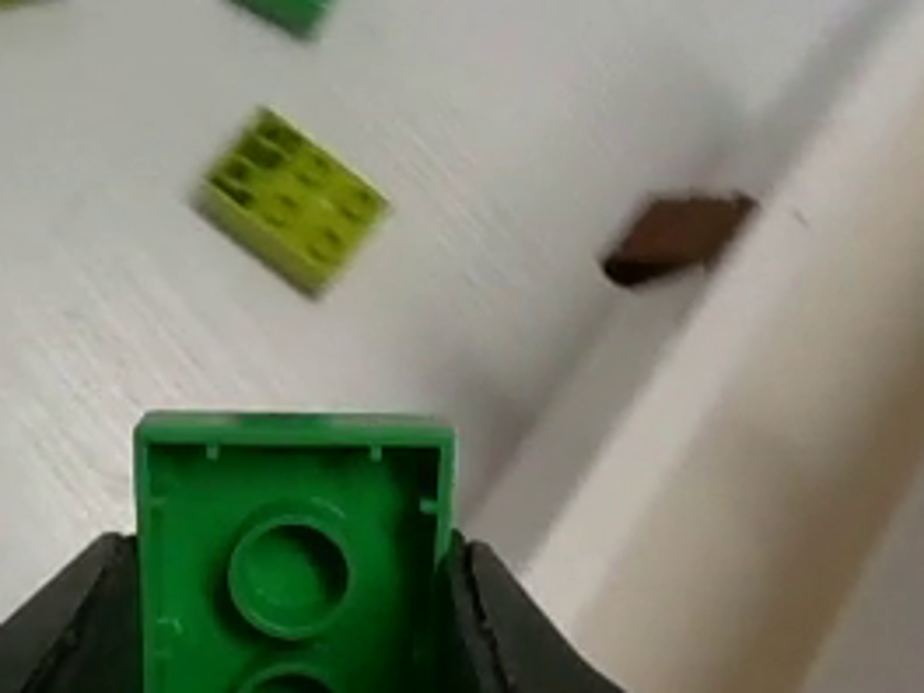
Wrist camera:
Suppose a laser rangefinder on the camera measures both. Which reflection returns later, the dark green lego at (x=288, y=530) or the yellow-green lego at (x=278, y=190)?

the yellow-green lego

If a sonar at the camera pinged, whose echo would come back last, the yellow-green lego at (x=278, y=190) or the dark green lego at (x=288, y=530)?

the yellow-green lego

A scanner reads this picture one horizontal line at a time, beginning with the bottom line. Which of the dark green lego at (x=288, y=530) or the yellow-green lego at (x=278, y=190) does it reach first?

the dark green lego

